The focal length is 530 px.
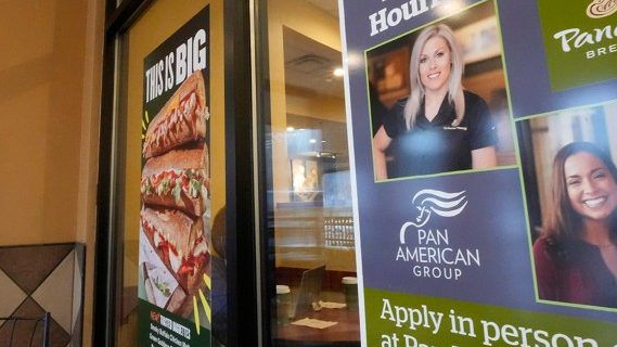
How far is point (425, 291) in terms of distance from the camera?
102 centimetres

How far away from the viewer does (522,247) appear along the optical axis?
0.88m

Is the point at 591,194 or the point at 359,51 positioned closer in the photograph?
the point at 591,194

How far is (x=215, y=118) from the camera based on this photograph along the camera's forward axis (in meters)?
1.74

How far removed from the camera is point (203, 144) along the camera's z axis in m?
1.80

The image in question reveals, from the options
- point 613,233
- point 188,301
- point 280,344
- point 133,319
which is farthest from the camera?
point 133,319

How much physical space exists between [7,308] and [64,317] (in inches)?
11.1

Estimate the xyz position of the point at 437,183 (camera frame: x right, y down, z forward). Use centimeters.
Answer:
(22, 1, 99)

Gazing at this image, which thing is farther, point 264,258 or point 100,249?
point 100,249

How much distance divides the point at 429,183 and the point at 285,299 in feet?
1.93

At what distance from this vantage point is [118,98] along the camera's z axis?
99.0 inches

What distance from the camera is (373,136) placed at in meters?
1.11

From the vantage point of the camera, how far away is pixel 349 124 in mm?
1162

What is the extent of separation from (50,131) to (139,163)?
631mm

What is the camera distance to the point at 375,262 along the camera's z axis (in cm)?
111

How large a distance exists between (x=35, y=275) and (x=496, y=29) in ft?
7.52

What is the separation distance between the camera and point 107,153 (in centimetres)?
253

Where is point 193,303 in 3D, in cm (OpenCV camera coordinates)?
(-39, 42, 182)

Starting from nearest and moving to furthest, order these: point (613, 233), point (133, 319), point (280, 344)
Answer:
point (613, 233) < point (280, 344) < point (133, 319)

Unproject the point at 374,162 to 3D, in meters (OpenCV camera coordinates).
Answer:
(0.12, -0.03, 1.12)

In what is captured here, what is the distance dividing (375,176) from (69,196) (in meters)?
1.97

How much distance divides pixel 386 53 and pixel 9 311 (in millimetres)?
2105

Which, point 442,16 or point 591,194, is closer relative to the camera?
point 591,194
